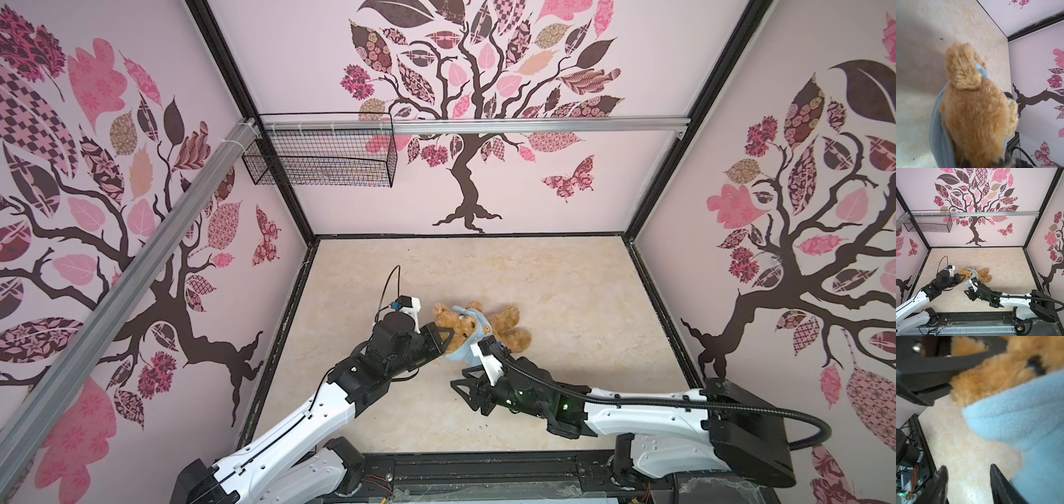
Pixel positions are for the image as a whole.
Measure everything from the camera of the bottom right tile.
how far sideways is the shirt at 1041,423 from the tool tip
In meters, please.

0.043m right to line up with the shirt at 1041,423.

